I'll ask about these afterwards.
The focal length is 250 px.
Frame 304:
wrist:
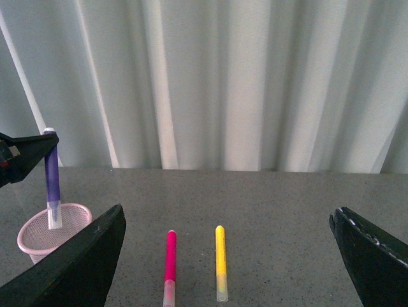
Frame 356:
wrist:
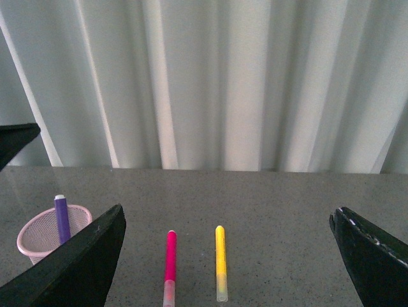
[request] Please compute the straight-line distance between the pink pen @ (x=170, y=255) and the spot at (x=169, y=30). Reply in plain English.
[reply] Close to 40.5 cm.
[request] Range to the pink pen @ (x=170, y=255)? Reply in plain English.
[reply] It's 41.1 cm away.
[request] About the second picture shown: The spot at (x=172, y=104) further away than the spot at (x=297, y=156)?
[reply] No
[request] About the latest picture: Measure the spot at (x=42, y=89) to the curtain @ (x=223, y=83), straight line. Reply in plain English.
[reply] Just about 40.3 cm.
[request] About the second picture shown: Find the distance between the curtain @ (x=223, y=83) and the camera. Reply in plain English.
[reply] Around 56.7 cm.
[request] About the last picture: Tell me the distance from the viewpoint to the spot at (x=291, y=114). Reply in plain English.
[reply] I'd estimate 60.5 cm.
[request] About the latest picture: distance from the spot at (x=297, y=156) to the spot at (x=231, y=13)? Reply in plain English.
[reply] Roughly 36.6 cm in a straight line.
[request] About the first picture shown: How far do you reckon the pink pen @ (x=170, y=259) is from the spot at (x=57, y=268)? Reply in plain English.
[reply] That's roughly 36.6 cm.
